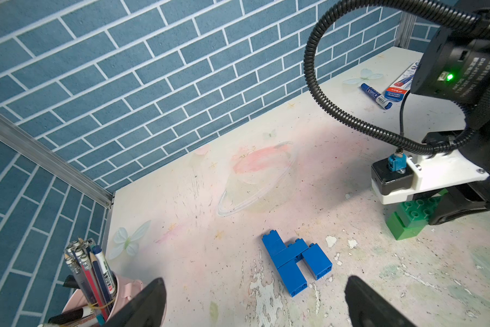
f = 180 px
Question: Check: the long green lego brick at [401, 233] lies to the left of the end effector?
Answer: no

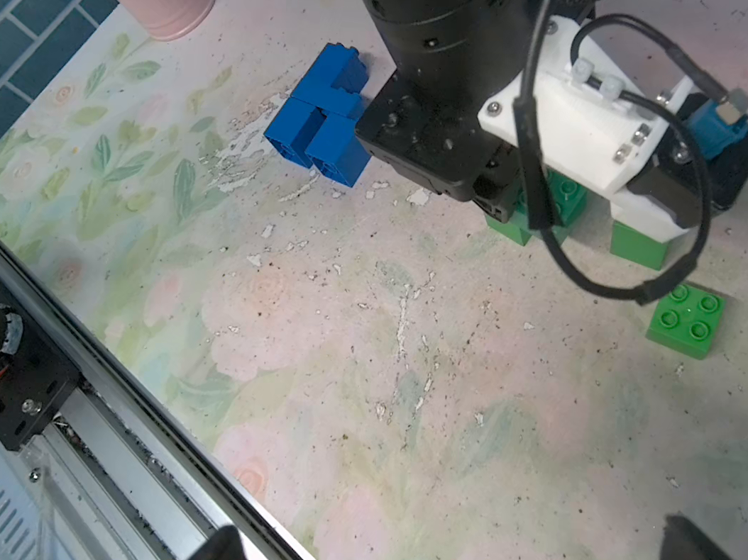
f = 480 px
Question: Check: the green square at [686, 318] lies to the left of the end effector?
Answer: no

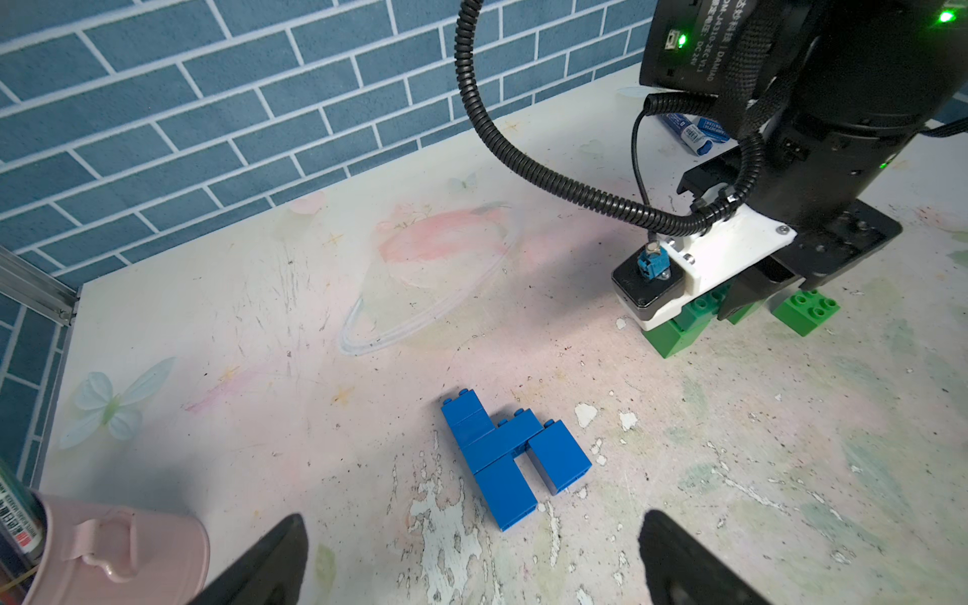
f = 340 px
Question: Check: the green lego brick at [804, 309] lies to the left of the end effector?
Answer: no

